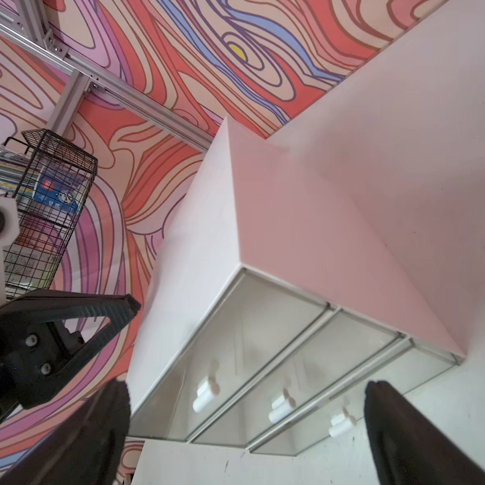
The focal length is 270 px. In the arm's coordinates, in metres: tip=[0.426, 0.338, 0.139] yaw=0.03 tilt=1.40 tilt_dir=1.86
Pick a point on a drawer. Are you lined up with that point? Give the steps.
Drawer: at (349, 339)
Where the gripper would land, going straight down: (448, 449)
Error right in the image ≈ 0.010 m (measured parallel to the ground, though from here the point appears left of the landing spot)
Error up in the image ≈ 0.030 m
Image right, in the arm's axes = (cos(yaw), sin(yaw)) = (cos(0.03), sin(0.03)) = (1.000, 0.030)
Image up, in the arm's axes = (-sin(yaw), cos(yaw)) = (-0.030, 1.000)
Move = error right × image right + error up × image up = 0.010 × (1.000, 0.030) + 0.030 × (-0.030, 1.000) = (0.009, 0.030) m
Goal = tip + move = (0.426, 0.338) + (0.009, 0.030) = (0.435, 0.368) m
Distance to move = √(0.009² + 0.030²) = 0.031 m
Lined up (within 0.02 m)? 0.031 ≥ 0.02, so no
